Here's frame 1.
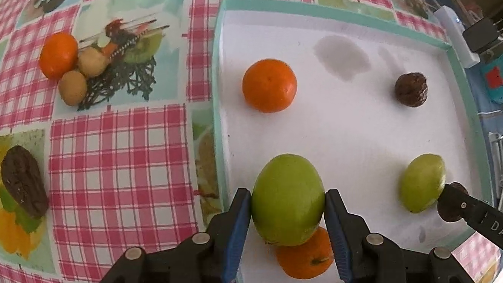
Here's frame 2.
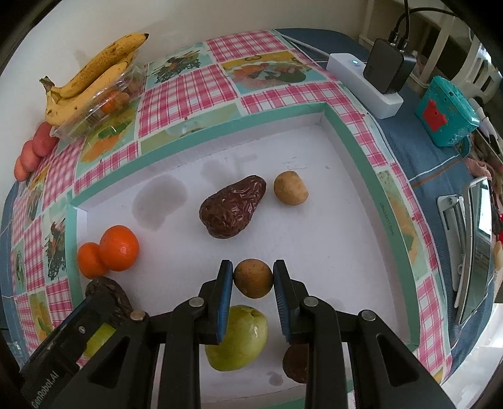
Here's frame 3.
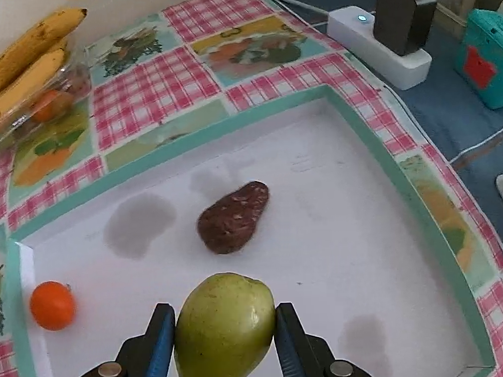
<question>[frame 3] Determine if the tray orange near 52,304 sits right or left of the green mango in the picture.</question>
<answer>Left.</answer>
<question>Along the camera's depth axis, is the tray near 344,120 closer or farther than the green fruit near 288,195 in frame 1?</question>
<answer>Farther.</answer>
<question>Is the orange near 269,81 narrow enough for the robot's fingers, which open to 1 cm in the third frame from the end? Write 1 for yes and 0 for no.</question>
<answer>0</answer>
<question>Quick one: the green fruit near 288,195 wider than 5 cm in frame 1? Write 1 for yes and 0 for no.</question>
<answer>0</answer>
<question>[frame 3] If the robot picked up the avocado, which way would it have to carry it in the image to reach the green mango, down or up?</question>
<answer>Down.</answer>
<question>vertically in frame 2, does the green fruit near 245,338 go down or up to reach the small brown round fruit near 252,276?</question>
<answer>Up.</answer>
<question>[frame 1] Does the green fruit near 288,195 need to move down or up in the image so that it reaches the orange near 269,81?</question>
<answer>Up.</answer>
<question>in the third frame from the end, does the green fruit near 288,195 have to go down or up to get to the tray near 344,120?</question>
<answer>Up.</answer>
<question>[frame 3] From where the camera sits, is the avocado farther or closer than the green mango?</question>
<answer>Farther.</answer>
